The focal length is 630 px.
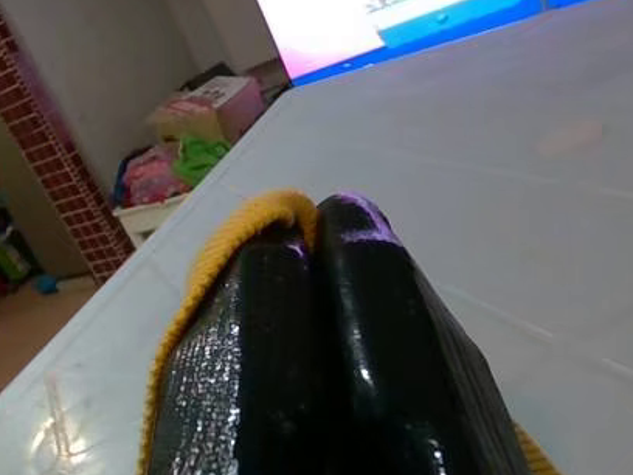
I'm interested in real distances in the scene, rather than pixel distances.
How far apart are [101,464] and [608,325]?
240mm

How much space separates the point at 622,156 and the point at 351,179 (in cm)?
19.8

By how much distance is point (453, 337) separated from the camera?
0.070 metres

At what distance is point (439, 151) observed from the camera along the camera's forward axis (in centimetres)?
48.4

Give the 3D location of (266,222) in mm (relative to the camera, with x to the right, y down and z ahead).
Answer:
(-7, -2, 81)

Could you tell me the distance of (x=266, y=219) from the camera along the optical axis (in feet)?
0.267

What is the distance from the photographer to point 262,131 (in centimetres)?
77.0

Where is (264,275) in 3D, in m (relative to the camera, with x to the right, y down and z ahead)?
(-0.006, 0.004, 0.070)

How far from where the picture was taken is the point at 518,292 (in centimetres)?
30.1

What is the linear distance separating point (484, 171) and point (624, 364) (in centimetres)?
20.5

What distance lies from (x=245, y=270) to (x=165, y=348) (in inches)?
0.54

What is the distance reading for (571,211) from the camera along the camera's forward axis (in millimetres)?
343

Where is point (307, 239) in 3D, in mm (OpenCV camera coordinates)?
(-1, 0, 85)

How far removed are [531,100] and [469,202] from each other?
157mm

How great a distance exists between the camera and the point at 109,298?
496 mm

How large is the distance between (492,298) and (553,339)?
41 mm

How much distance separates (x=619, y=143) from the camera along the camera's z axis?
0.389m

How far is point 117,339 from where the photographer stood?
43.2 cm
